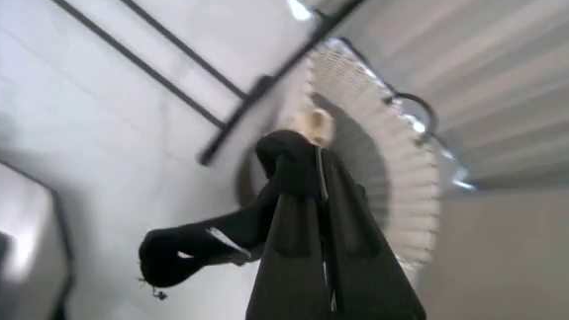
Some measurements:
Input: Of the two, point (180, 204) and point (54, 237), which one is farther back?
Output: Point (180, 204)
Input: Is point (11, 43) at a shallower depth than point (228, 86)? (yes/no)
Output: Yes
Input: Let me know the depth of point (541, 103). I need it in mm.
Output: 1250 millimetres
